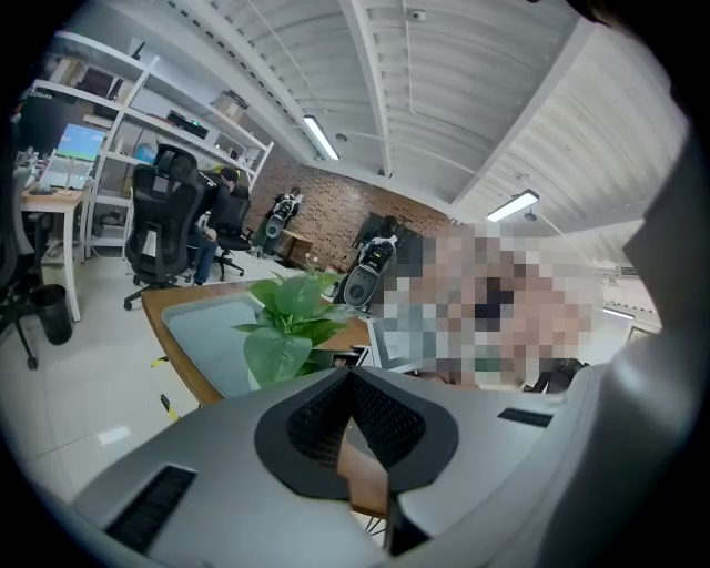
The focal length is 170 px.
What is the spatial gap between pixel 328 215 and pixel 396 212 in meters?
1.521

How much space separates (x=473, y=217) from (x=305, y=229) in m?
3.754

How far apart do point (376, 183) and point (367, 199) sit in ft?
1.389

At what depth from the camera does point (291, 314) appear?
0.655 feet

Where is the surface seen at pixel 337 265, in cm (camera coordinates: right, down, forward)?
(-27.6, -26.1, 330.6)

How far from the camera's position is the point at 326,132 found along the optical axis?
8.963ft

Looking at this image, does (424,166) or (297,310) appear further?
(424,166)

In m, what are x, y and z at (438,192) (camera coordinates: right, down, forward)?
(1.864, -1.850, 3.114)

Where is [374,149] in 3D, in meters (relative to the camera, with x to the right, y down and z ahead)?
(0.445, -2.532, 2.772)

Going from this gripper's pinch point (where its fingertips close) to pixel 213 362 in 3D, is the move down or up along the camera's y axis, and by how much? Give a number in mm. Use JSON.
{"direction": "down", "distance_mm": 88}

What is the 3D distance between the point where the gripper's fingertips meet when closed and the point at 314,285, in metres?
0.132

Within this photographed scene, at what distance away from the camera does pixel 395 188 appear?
3.340 meters

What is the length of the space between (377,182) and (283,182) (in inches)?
99.20

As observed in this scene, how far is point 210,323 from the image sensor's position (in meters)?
0.287

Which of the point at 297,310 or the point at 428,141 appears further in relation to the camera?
the point at 428,141

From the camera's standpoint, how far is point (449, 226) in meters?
3.099

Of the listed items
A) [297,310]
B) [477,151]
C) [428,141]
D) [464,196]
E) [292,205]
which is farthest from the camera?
[292,205]

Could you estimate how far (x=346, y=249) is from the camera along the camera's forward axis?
362.9 centimetres

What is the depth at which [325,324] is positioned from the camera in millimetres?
209

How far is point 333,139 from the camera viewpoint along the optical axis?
2.924 meters

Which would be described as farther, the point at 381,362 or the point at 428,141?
the point at 428,141

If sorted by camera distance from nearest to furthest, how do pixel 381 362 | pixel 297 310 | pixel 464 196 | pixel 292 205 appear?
pixel 381 362 < pixel 297 310 < pixel 464 196 < pixel 292 205

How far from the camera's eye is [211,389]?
0.174 metres

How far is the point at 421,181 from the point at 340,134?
1.969 meters

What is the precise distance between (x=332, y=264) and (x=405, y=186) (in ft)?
7.627

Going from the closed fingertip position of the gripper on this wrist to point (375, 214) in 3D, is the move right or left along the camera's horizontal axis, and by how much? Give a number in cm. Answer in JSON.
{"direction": "right", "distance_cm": 39.7}

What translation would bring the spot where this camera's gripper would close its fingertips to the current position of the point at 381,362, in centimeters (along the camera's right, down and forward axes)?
(1.9, 2.2, 3.1)
